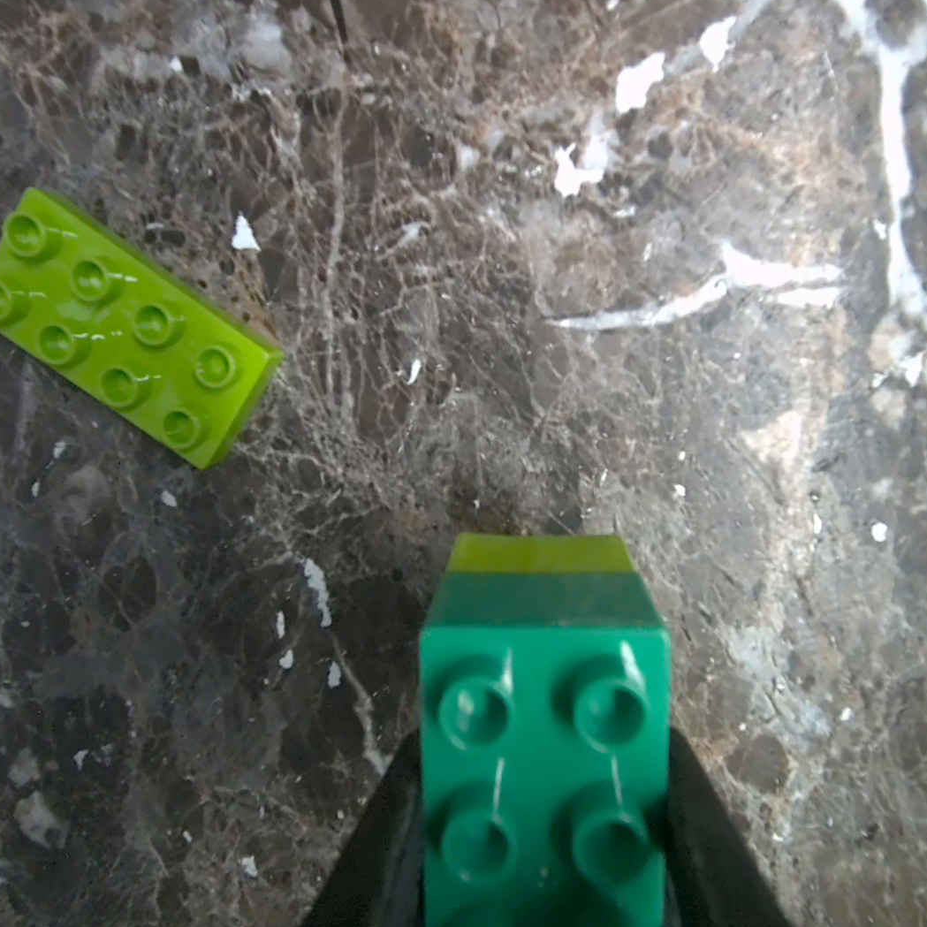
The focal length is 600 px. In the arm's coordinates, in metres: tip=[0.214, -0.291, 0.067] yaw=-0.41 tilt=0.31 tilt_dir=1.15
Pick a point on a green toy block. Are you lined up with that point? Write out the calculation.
Green toy block: pixel (544, 729)
Going straight down, the gripper lands at: (530, 756)
Offset right in the image ≈ 0.001 m
Offset up in the image ≈ 0.020 m
Image right, in the arm's axes = (cos(yaw), sin(yaw)) = (cos(-0.41), sin(-0.41)) = (0.917, -0.399)
Image up, in the arm's axes = (-sin(yaw), cos(yaw)) = (0.399, 0.917)
Move = offset right × image right + offset up × image up = 0.001 × (0.917, -0.399) + 0.020 × (0.399, 0.917) = (0.009, 0.018) m
Goal = tip + move = (0.214, -0.291) + (0.009, 0.018) = (0.223, -0.273) m
Length of the move = √(0.009² + 0.018²) = 0.02012 m
Lined up (within 0.02 m)? 0.02012 ≥ 0.02, so no
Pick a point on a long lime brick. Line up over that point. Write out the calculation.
Long lime brick: pixel (125, 325)
Going straight down, the gripper lands at: (530, 756)
Offset right in the image ≈ -0.093 m
Offset up in the image ≈ 0.064 m
Image right, in the arm's axes = (cos(yaw), sin(yaw)) = (cos(-0.41), sin(-0.41)) = (0.917, -0.399)
Image up, in the arm's axes = (-sin(yaw), cos(yaw)) = (0.399, 0.917)
Move = offset right × image right + offset up × image up = -0.093 × (0.917, -0.399) + 0.064 × (0.399, 0.917) = (-0.060, 0.096) m
Goal = tip + move = (0.214, -0.291) + (-0.060, 0.096) = (0.154, -0.195) m
Length of the move = √((-0.060)² + 0.096²) = 0.113 m
Lined up before the move (within 0.02 m)? 0.113 ≥ 0.02, so no
